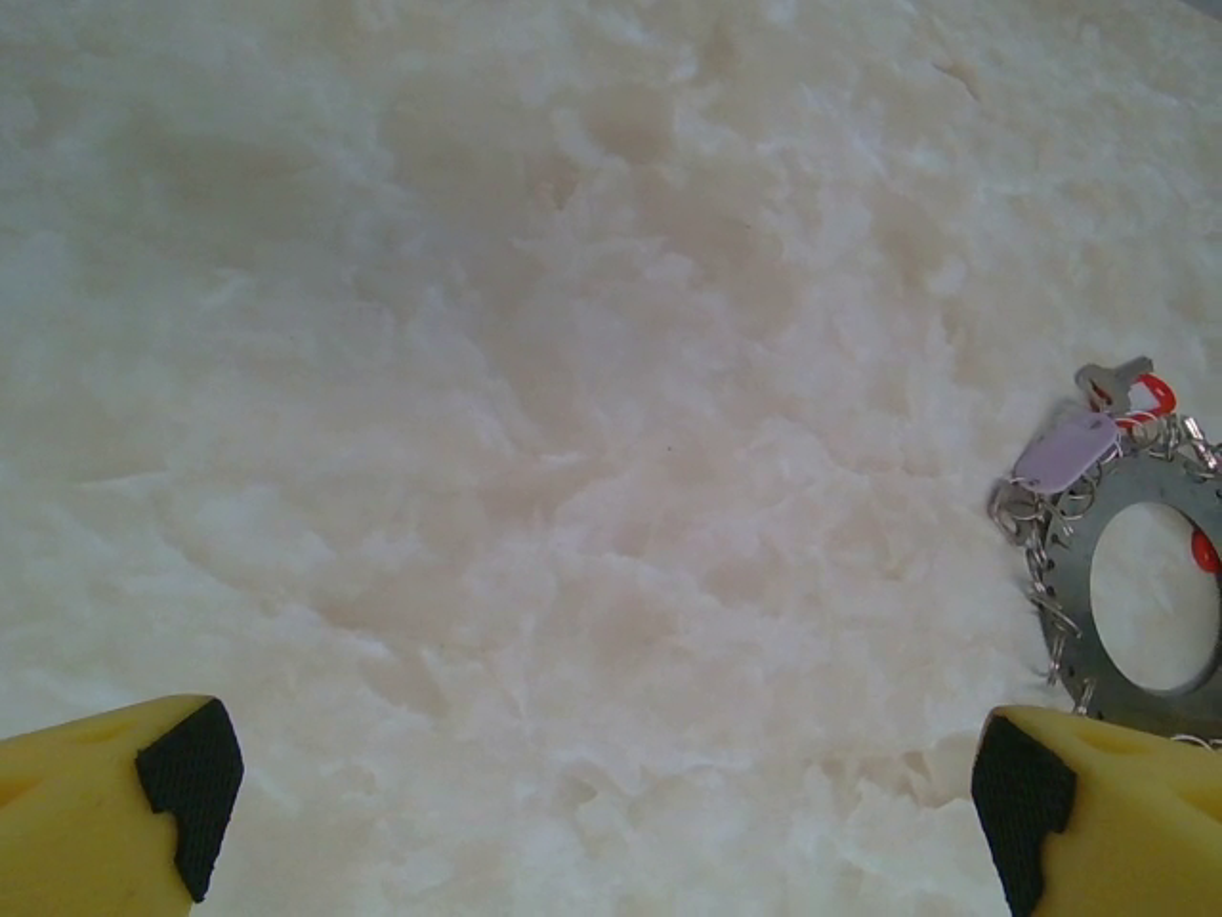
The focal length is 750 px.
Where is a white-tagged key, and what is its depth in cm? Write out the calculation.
Pixel: (1083, 438)
Endpoints: (1048, 431), (1085, 473)
Apparent span = √((1085 − 1048)² + (473 − 431)²) = 56 px
Physical span ≈ 2.3 cm
Depth = focal length × physical span ÷ apparent span = 750 × 2.3 ÷ 56 = 30.8 cm
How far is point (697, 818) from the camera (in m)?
0.251
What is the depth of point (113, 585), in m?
0.208
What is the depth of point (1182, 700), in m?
0.329
